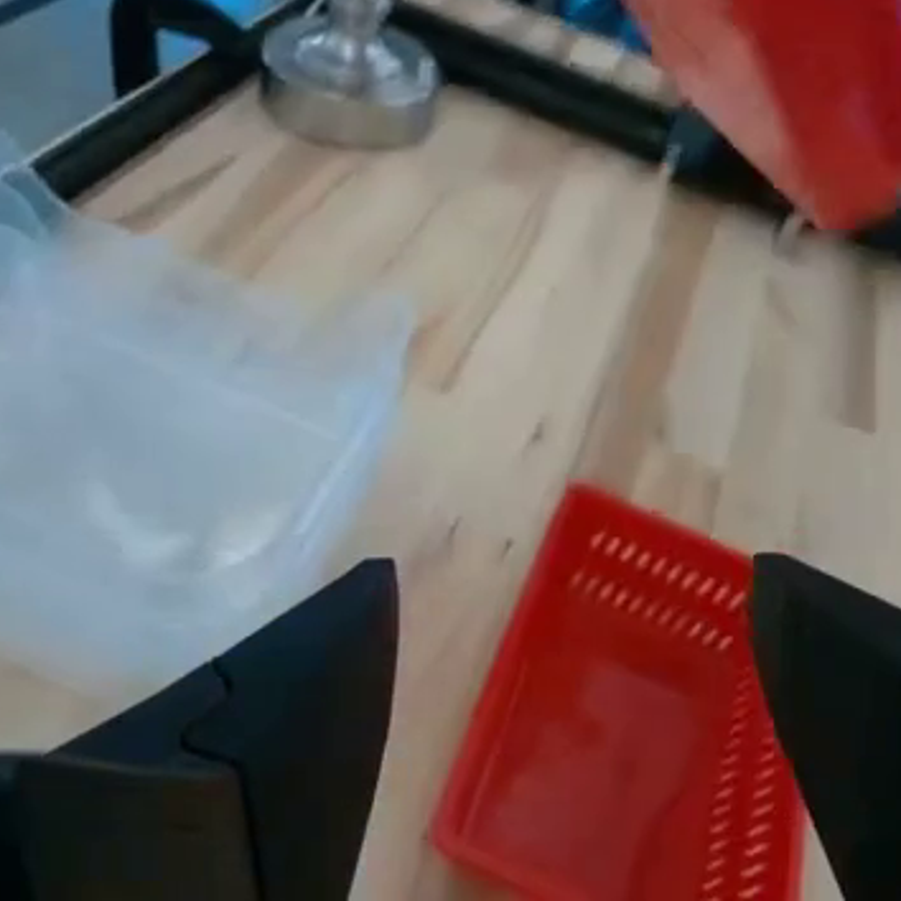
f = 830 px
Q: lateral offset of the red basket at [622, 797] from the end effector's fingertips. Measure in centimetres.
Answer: Right by 3.9 centimetres
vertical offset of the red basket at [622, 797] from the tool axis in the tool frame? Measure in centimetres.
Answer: Down by 18.5 centimetres
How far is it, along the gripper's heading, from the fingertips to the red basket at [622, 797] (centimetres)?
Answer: 16.4 centimetres
